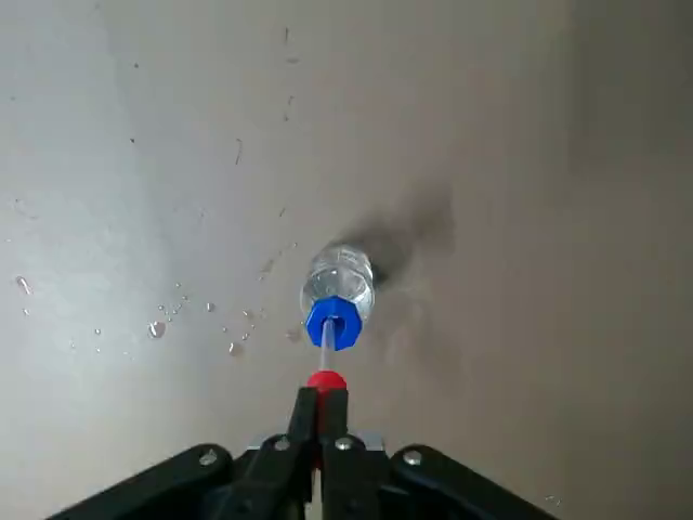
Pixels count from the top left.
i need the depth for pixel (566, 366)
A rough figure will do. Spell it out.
Sixteen inches

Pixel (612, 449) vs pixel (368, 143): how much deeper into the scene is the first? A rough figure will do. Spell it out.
Four inches

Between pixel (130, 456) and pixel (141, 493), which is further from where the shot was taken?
Pixel (130, 456)

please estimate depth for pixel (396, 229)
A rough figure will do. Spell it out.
Fourteen inches

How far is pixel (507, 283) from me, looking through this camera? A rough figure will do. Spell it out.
Fifteen inches

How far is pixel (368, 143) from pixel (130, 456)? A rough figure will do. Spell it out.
Sixteen inches

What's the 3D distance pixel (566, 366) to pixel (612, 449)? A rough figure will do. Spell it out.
Five inches

